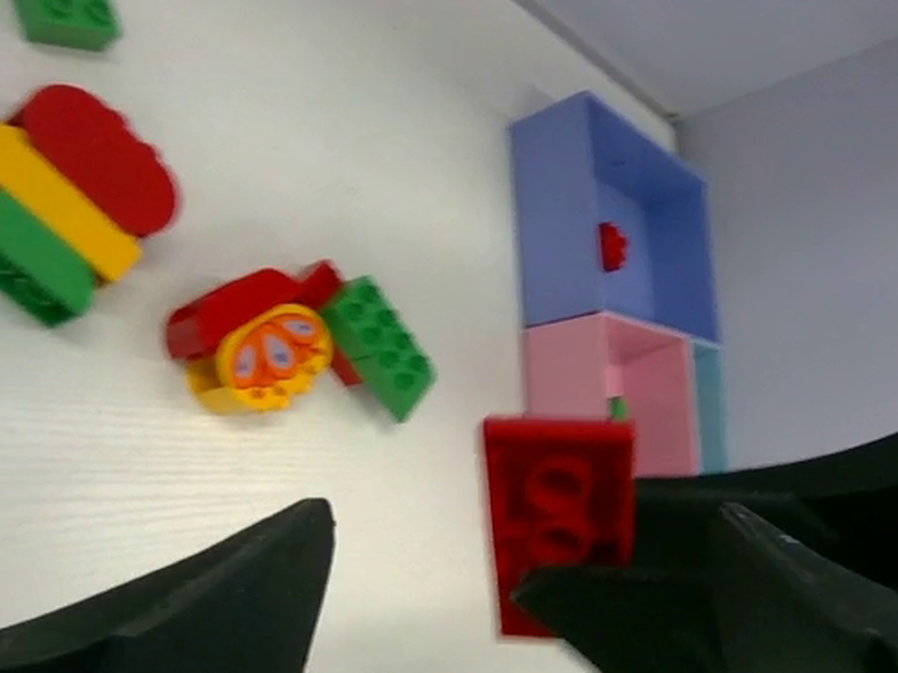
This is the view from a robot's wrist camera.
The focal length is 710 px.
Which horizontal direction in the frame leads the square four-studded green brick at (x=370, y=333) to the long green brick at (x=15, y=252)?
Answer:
left
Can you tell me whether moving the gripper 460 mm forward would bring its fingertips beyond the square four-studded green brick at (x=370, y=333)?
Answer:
Yes
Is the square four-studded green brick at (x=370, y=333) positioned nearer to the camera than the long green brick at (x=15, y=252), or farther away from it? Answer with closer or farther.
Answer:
farther
